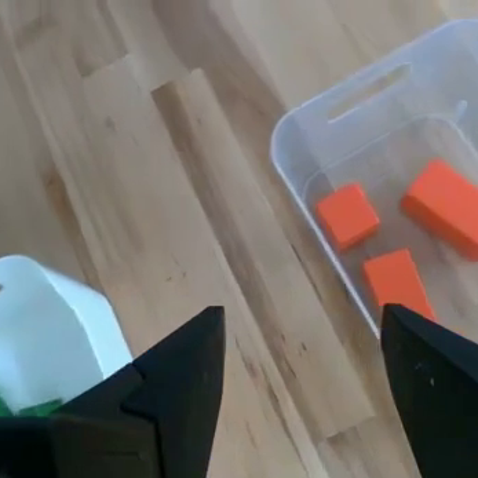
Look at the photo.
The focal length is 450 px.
Operator: State whether the orange block located at (452, 208) appears left or right of the gripper. Reply in plain English.
Robot: Going by the photo, right.
